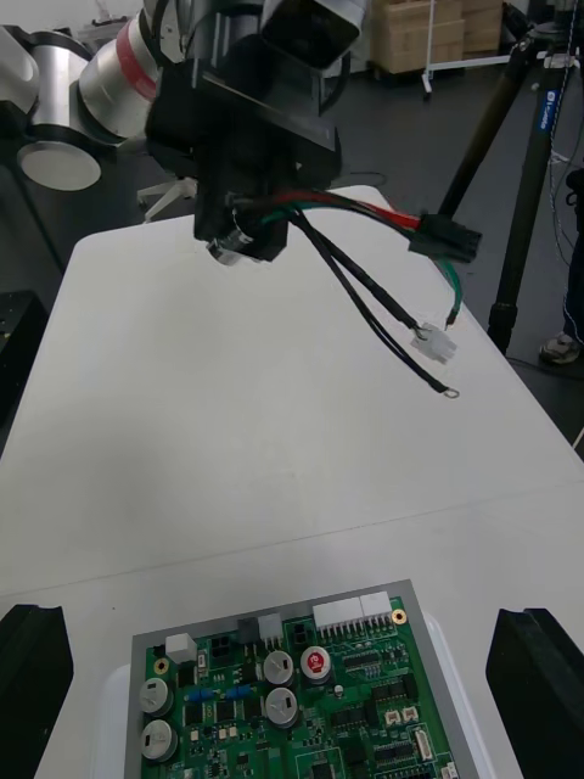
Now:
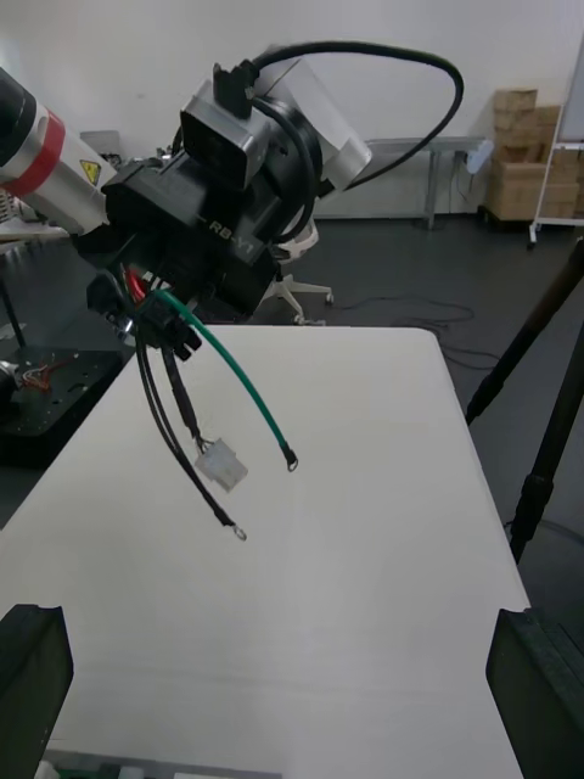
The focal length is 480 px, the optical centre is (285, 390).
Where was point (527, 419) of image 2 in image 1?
[459, 269]
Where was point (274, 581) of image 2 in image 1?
[304, 445]
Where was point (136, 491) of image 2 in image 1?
[129, 402]
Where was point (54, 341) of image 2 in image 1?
out of view
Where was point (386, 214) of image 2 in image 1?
hidden
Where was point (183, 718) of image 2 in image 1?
[264, 583]
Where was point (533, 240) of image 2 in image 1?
[428, 90]
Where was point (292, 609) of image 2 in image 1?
[331, 464]
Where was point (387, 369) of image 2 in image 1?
[341, 230]
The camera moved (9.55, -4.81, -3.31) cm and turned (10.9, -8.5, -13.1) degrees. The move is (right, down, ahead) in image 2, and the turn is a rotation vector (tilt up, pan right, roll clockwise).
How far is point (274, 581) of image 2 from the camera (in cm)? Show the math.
Match in image 1: (304, 445)
Lens distortion: small
Without the rotation = (304, 445) rotated by (-10.9, 8.5, 13.1) degrees = (354, 553)
Parallax in x = 354 - 274 = 80 px
Pixels from centre = 354 - 285 = 69 px
Depth = (focal length * move right - pixels from centre * move ahead) / parallax = (480 * 9.55 - 69 * (-3.31)) / 80 = (4584 - (-228.39)) / 80 = 4812.39 / 80 = 60.2 cm
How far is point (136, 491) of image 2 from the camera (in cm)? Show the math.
Match in image 1: (129, 402)
Lens distortion: small
Without the rotation = (129, 402) rotated by (-10.9, 8.5, 13.1) degrees = (193, 465)
Parallax in x = 193 - 136 = 57 px
Pixels from centre = 193 - 285 = -92 px
Depth = (focal length * move right - pixels from centre * move ahead) / parallax = (480 * 9.55 - (-92) * (-3.31)) / 57 = (4584 - 304.52) / 57 = 4279.48 / 57 = 75.1 cm
